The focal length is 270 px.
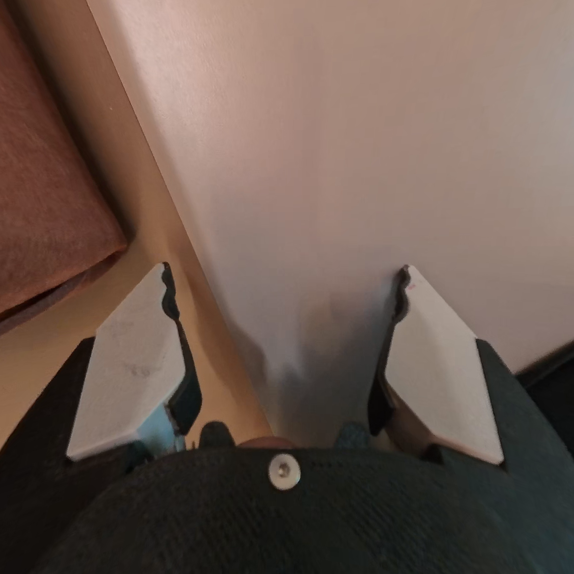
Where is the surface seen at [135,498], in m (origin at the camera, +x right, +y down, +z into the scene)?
(-0.026, 0.036, 0.047)

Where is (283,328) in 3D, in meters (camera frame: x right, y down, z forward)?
(-0.002, 0.023, 0.147)

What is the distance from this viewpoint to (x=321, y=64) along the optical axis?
11.6 cm

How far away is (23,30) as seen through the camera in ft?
0.40

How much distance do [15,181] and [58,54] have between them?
93mm

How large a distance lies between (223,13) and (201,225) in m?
0.08

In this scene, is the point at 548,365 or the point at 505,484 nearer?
the point at 505,484

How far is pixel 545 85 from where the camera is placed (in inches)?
5.20

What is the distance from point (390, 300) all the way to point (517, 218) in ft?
0.27

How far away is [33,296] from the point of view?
4.01 inches

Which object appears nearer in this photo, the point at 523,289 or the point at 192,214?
the point at 192,214

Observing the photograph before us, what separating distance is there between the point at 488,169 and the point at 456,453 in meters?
0.14

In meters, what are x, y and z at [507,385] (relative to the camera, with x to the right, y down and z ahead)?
(0.057, 0.026, 0.070)

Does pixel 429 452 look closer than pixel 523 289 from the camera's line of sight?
Yes

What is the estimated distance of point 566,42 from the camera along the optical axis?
12.8 cm

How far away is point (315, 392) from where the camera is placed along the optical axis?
0.16m

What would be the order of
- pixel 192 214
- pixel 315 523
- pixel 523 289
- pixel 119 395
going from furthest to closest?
pixel 523 289
pixel 192 214
pixel 119 395
pixel 315 523

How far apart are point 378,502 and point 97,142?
0.18 m

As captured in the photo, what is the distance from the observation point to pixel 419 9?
0.12m

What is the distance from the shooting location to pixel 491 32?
122 millimetres

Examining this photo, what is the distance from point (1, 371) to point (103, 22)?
0.20 metres

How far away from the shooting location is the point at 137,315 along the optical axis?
92 mm

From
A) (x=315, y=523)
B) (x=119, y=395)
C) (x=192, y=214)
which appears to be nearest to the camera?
(x=315, y=523)
